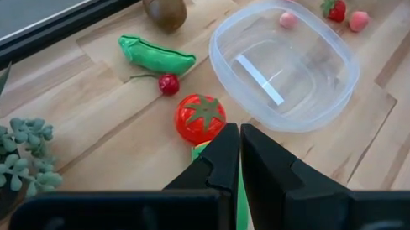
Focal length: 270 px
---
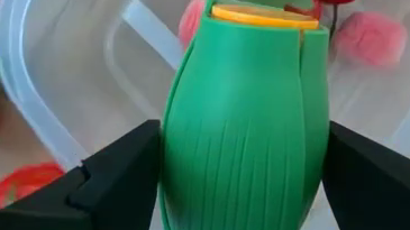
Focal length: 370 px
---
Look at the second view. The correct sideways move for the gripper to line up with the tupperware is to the left.
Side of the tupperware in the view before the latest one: right.
